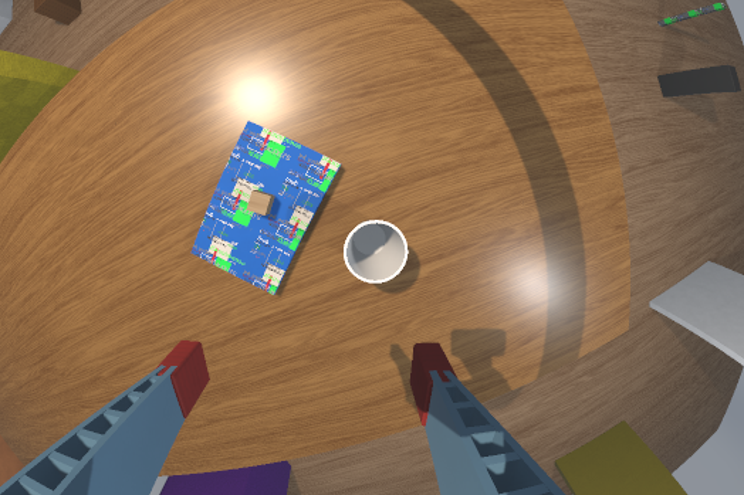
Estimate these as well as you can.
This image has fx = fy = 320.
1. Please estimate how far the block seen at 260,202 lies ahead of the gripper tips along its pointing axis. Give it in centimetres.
approximately 27.2 cm
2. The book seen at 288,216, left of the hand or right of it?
left
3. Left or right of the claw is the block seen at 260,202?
left
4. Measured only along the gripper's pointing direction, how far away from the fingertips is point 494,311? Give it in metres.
approximately 0.315 m
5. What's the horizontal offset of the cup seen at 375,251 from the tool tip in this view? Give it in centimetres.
right 5.1 cm
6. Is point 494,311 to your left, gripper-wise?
no
